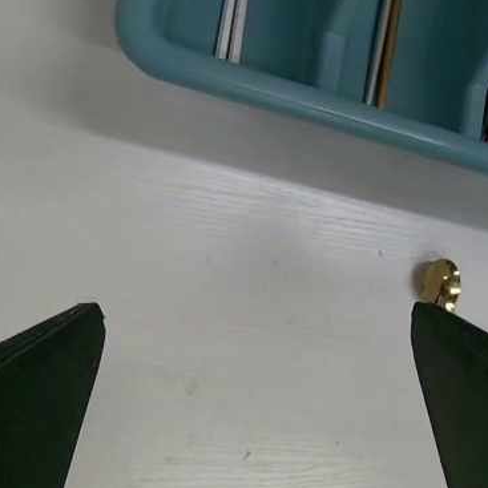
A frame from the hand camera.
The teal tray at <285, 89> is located 178 mm from the end effector's fingertips.
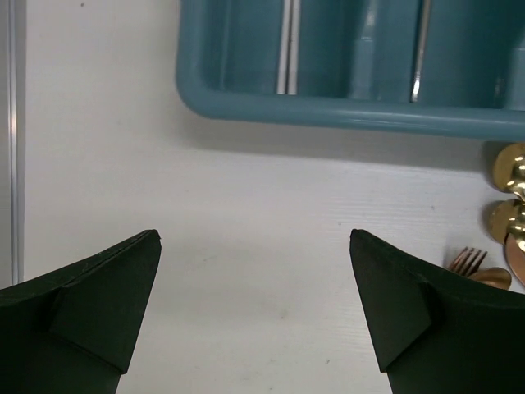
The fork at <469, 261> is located 256 mm from the end effector's fingertips.
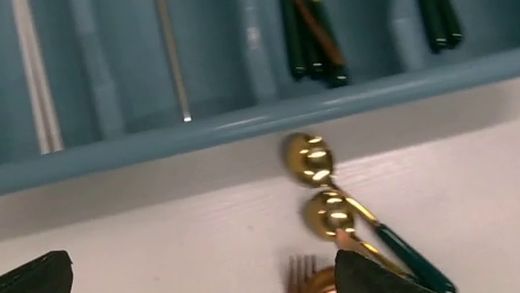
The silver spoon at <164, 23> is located 306 mm from the end effector's fingertips.
